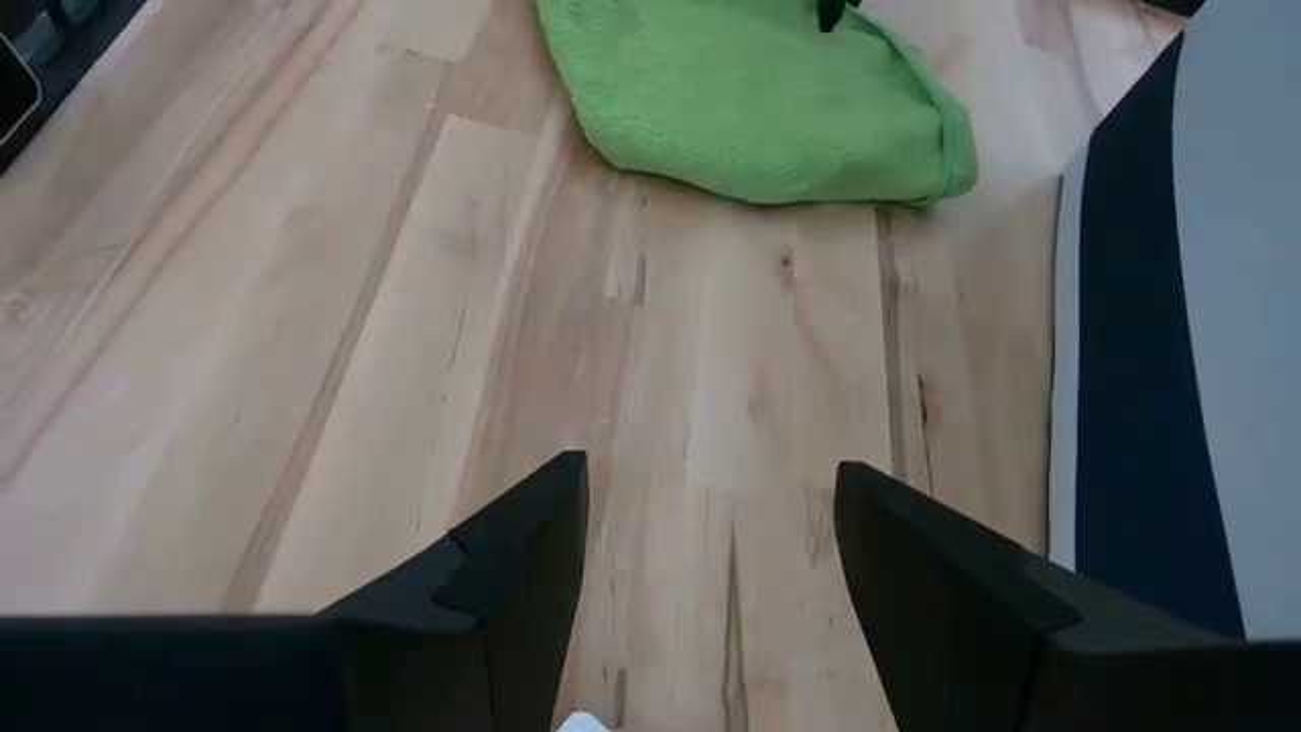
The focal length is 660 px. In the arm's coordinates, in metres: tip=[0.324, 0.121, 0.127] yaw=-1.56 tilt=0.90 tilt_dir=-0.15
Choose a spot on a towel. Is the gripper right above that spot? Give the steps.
Towel: pixel (753, 92)
Where the gripper would land: (605, 618)
Offset right in the image ≈ 0.064 m
Offset up in the image ≈ 0.255 m
Image right, in the arm's axes = (cos(yaw), sin(yaw)) = (cos(-1.56), sin(-1.56)) = (0.011, -1.000)
Image up, in the arm's axes = (-sin(yaw), cos(yaw)) = (1.000, 0.011)
Move = offset right · image right + offset up · image up = 0.064 · (0.011, -1.000) + 0.255 · (1.000, 0.011) = (0.256, -0.061) m
Goal = tip + move = (0.324, 0.121) + (0.256, -0.061) = (0.580, 0.060) m
Length of the move = √(0.256² + (-0.061)²) = 0.263 m
Lined up (within 0.02 m)? 0.263 ≥ 0.02, so no
